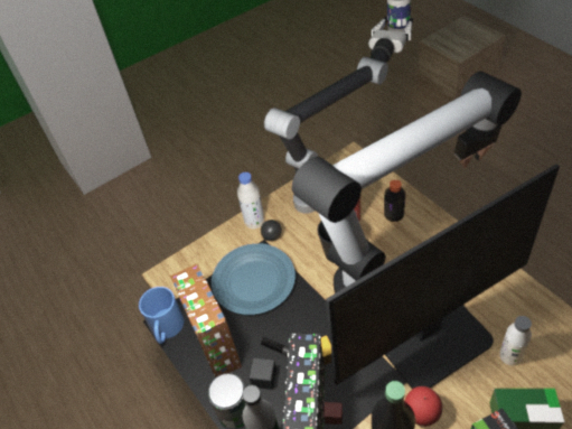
**What distance separates the box at (x=530, y=409) from the camera, in m?**
In camera coordinates, the box at (x=530, y=409) has a depth of 1.16 m.

**I'd like the distance from the camera to the bottle at (x=250, y=202). (Unit: m)**
Looking through the camera, the bottle at (x=250, y=202) is about 1.52 m away.

**how far the bottle at (x=250, y=202) from the block at (x=333, y=413)
(Unit: m)**
The actual distance between the bottle at (x=250, y=202) and the block at (x=333, y=413) is close to 0.55 m.

**Tell me the distance between the camera and the block at (x=333, y=413). (Unit: m)**
The block at (x=333, y=413) appears at a camera distance of 1.22 m.

**What distance is the surface at (x=354, y=220) from the camera at, in m?**
The camera sees the surface at (x=354, y=220) at a depth of 1.18 m.

**Report the depth value at the surface at (x=374, y=203). (Unit: m)**
From where the picture was taken, the surface at (x=374, y=203) is about 1.62 m away.

**camera to the surface at (x=115, y=76) distance pls
(Unit: m)**
Looking through the camera, the surface at (x=115, y=76) is about 2.66 m away.

**Give me the range from the camera to the surface at (x=246, y=423). (Unit: m)**
The distance from the camera to the surface at (x=246, y=423) is 1.12 m.

